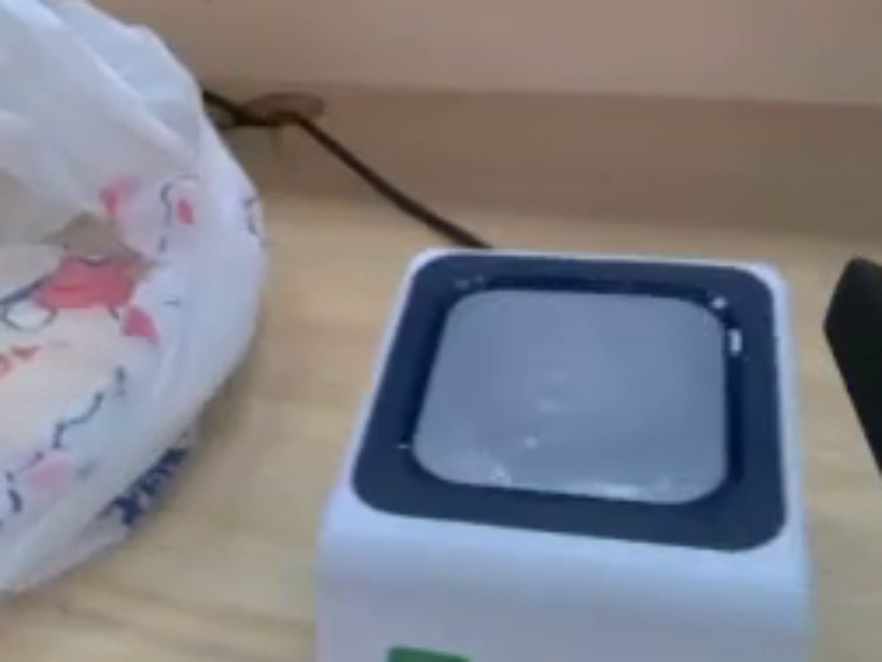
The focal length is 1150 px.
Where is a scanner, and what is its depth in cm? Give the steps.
Pixel: (579, 544)
Endpoints: (336, 485), (801, 543)
Size in pixels = √((801 - 336)² + (543 - 485)²) = 469 px
Physical size ≈ 8.9 cm
Distance = focal length · physical size / size in pixels = 1150 · 8.9 / 469 = 21.8 cm
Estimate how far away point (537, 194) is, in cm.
46.2
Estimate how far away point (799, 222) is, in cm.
42.3
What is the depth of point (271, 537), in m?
0.305
